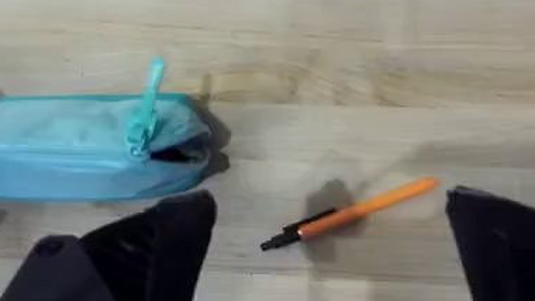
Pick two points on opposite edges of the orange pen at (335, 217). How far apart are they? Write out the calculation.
Actual size ≈ 14.5 cm
Endpoints: (261, 246), (436, 180)
Size in pixels = √((436 - 261)² + (246 - 180)²) = 187 px
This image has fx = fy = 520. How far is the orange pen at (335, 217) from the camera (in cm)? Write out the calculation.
Distance = focal length × actual size / size in pixels = 520 × 14.5 / 187 = 40.3 cm
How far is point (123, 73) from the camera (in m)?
0.43
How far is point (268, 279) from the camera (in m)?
0.41
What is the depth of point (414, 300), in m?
0.40
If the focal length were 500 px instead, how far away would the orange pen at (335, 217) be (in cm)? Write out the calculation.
Distance = focal length × actual size / size in pixels = 500 × 14.5 / 187 = 38.8 cm
